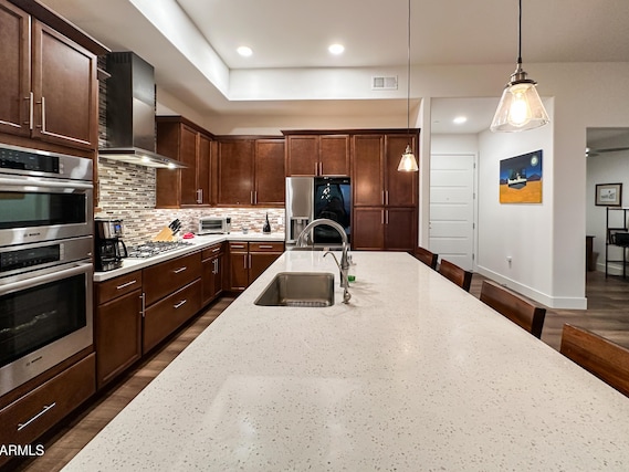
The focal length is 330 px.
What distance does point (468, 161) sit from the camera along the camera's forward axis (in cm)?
635

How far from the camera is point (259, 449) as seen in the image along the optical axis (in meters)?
0.53

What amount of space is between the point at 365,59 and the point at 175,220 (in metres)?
3.06

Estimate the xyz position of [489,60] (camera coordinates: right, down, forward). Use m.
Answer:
(2.15, -2.16, 3.99)

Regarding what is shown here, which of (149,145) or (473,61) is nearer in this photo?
(149,145)

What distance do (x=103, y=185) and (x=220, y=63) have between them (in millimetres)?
2100

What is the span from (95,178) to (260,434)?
212cm

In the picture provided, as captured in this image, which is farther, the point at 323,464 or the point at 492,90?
the point at 492,90

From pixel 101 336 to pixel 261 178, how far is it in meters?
3.16

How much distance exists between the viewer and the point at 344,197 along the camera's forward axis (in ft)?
14.7

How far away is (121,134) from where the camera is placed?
9.42 feet

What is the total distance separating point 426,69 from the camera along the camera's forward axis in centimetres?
417

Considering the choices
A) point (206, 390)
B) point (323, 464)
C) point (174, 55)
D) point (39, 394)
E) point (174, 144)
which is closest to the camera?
point (323, 464)

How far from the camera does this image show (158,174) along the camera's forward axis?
3.82m

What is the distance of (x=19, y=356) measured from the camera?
5.20 ft

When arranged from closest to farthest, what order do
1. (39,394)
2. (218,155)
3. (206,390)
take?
1. (206,390)
2. (39,394)
3. (218,155)

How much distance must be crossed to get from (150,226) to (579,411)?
396cm

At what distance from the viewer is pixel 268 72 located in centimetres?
432

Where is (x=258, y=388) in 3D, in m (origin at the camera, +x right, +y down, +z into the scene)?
(-0.12, 0.33, 0.71)

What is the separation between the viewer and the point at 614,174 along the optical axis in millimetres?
6385

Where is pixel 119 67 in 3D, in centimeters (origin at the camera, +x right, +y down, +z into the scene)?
(-173, -149, 292)

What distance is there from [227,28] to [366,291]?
124 inches
